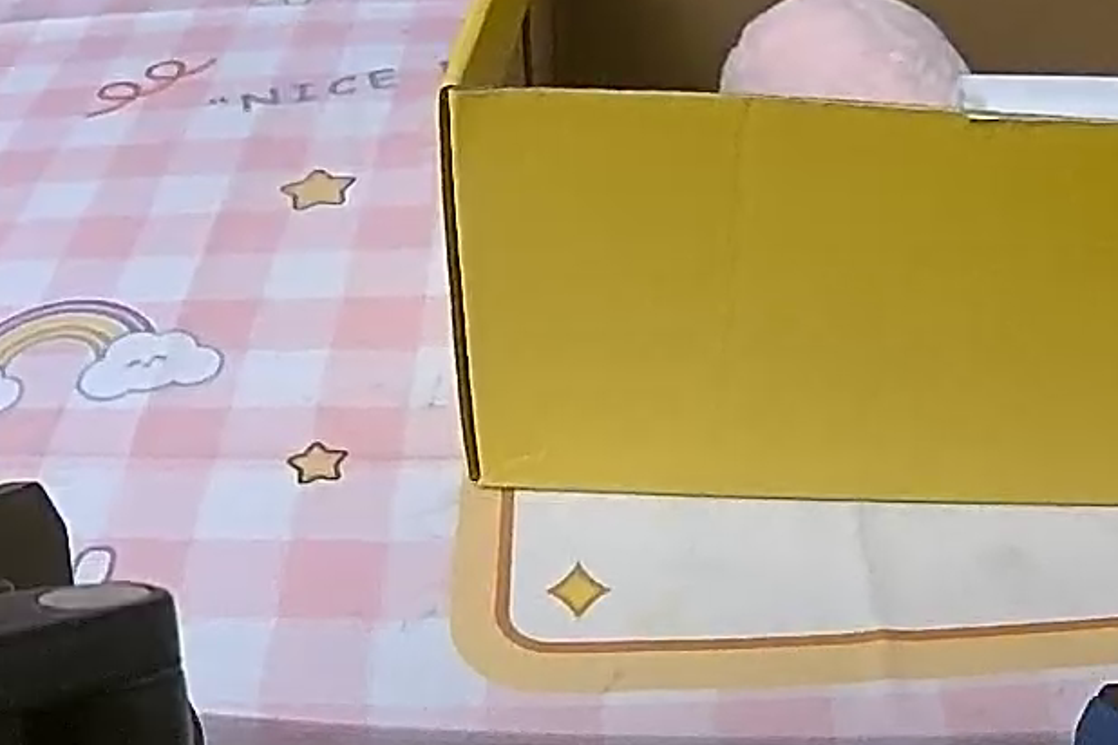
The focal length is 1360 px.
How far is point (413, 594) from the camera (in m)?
0.326
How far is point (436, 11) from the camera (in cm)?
58.3
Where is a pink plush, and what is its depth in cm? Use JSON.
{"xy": [825, 42], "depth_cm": 40.7}
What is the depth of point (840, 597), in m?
0.326
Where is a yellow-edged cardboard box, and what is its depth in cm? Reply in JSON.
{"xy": [704, 295], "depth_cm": 31.0}
